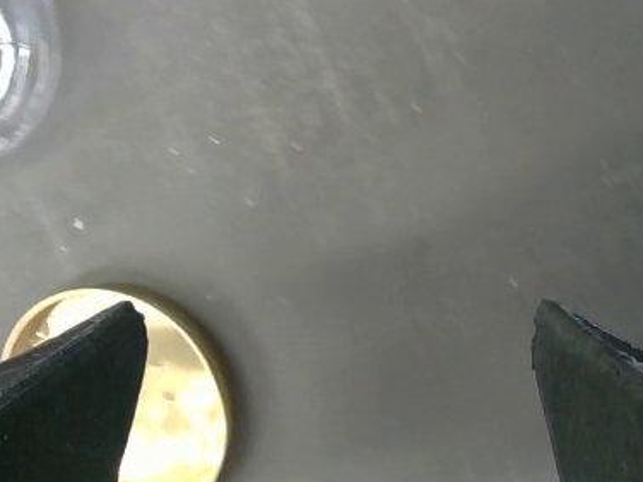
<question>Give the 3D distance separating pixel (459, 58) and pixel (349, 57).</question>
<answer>32 mm</answer>
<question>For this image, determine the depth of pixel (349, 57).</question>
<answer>196 mm</answer>
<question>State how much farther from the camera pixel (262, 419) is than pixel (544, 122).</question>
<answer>42 mm</answer>
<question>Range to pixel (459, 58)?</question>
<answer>187 mm</answer>
